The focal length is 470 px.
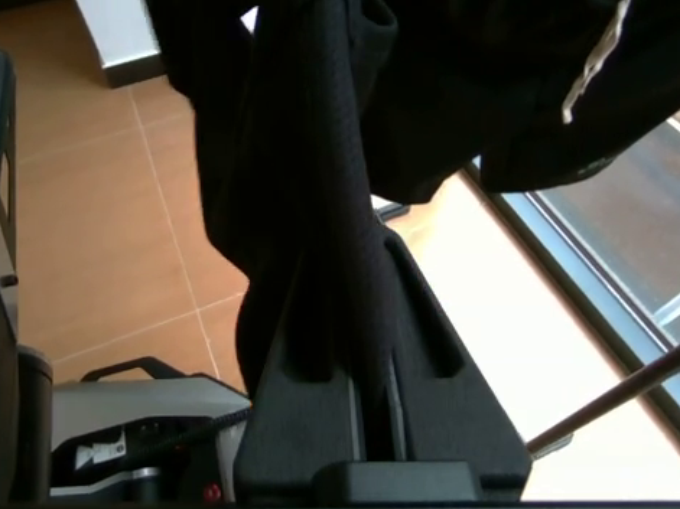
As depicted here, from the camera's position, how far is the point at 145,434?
2.978 ft

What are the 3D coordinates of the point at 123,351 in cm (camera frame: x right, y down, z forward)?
(-56.5, 25.3, 119.2)

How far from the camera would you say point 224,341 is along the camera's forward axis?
1213mm

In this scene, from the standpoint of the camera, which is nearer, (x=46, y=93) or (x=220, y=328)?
(x=220, y=328)

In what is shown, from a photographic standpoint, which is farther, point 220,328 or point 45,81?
point 45,81

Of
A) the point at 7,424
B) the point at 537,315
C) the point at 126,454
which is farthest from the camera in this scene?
the point at 537,315

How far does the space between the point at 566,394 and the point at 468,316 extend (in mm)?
280

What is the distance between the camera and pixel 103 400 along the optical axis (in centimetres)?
90.6

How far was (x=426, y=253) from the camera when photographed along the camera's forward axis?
132.4 centimetres

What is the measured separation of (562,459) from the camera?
40.33 inches

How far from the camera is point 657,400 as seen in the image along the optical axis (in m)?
1.092

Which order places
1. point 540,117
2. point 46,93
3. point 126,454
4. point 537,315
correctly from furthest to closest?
1. point 46,93
2. point 537,315
3. point 126,454
4. point 540,117

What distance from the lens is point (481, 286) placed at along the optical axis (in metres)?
1.261

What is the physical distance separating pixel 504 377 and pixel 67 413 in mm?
955

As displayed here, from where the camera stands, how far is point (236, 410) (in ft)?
3.170

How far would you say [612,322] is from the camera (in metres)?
1.171

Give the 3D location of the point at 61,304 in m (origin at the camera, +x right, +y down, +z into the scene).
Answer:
(-0.773, 0.141, 1.256)

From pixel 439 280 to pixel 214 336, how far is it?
0.621 meters

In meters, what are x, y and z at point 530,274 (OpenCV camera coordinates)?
(0.513, 0.054, 1.279)

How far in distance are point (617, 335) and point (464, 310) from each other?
1.183 ft

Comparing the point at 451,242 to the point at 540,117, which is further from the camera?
the point at 451,242

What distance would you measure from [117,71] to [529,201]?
153.4cm

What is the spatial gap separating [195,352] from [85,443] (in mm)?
360
